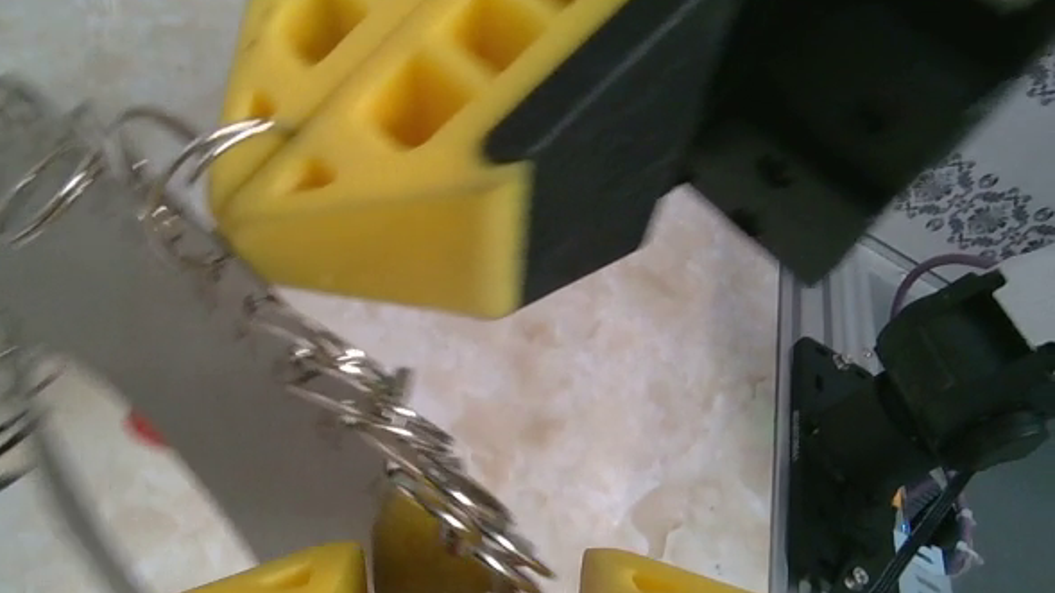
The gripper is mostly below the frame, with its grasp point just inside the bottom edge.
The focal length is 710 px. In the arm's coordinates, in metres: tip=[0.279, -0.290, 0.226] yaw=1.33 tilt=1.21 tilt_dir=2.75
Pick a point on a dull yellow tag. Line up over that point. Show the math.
Dull yellow tag: pixel (421, 561)
Where the gripper would land: (475, 580)
Error right in the picture ≈ -0.007 m
Error up in the picture ≈ 0.002 m
Picture right, in the arm's axes = (cos(yaw), sin(yaw)) = (cos(1.33), sin(1.33)) = (0.238, 0.971)
Picture up, in the arm's axes = (-sin(yaw), cos(yaw)) = (-0.971, 0.238)
Move = error right × picture right + error up × picture up = -0.007 × (0.238, 0.971) + 0.002 × (-0.971, 0.238) = (-0.004, -0.006) m
Goal = tip + move = (0.279, -0.290) + (-0.004, -0.006) = (0.275, -0.296) m
Length of the move = √((-0.004)² + (-0.006)²) = 0.007 m
Lined up before the move (within 0.02 m)? 0.007 < 0.02, so yes
